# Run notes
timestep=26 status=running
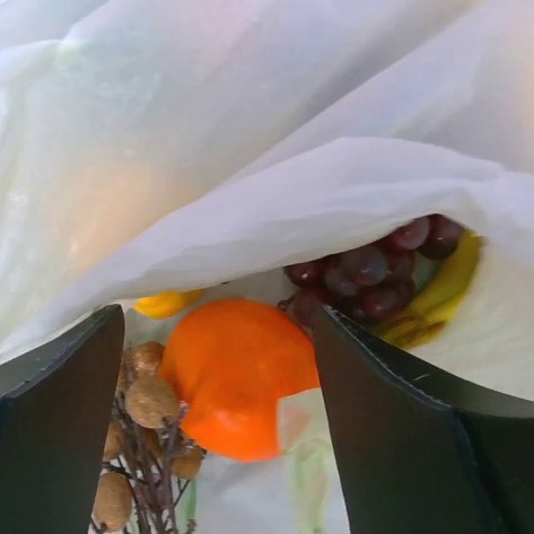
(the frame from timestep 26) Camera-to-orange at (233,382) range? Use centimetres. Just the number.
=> 20.2
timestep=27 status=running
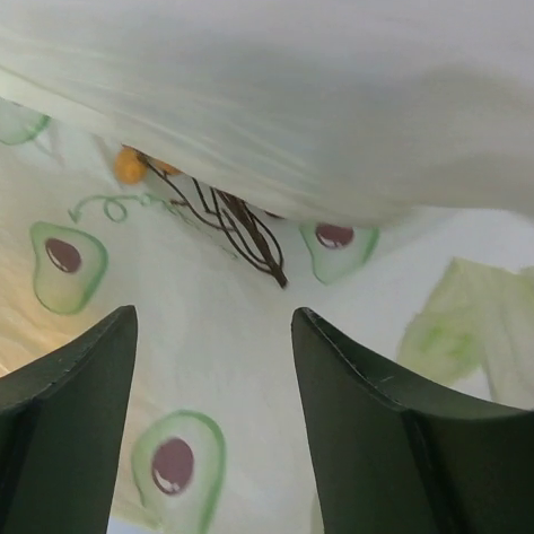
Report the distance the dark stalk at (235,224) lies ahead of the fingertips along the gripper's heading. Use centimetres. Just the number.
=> 12.0
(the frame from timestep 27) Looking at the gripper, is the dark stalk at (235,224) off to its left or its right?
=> right
